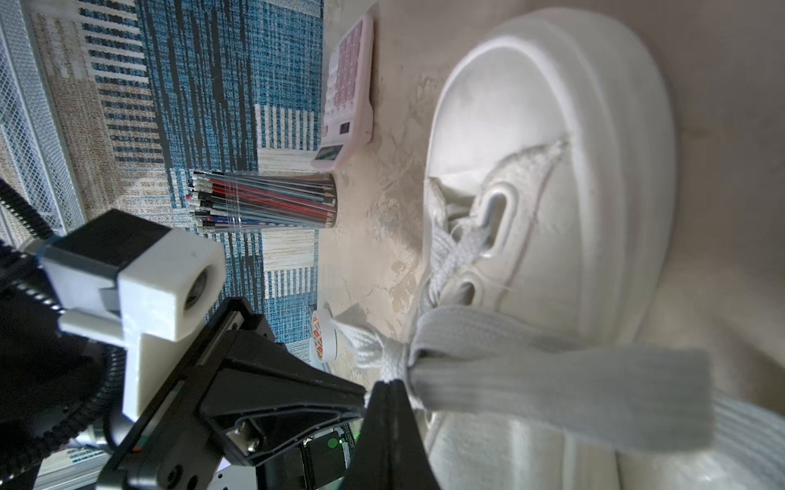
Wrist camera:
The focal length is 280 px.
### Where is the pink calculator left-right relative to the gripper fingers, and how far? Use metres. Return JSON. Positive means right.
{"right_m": -0.039}

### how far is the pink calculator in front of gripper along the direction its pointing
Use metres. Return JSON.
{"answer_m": 0.250}

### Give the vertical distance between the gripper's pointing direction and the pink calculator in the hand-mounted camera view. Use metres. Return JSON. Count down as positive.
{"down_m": -0.064}

